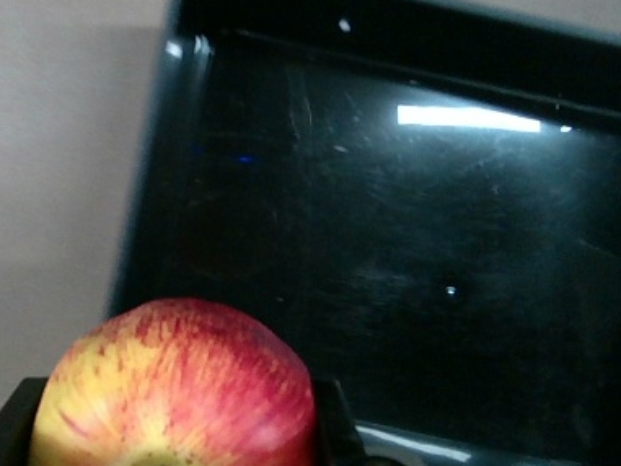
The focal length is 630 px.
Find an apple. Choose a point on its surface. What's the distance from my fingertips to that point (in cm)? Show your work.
Where the fingertips would meet: pixel (179, 429), depth ≈ 16.4 cm
Apple: pixel (175, 452), depth ≈ 12.5 cm
Forward = object depth - fingertip depth = 12.5 - 16.4 = -3.9 cm
Right of the fingertips ≈ 0.2 cm
Down from the fingertips ≈ -1.1 cm
Total distance = √(forward² + right² + down²) = √((-3.9)² + 0.2² + (-1.1)²) = 4.1 cm
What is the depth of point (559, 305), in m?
0.33
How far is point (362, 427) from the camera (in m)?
0.33
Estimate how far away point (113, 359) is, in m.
0.13
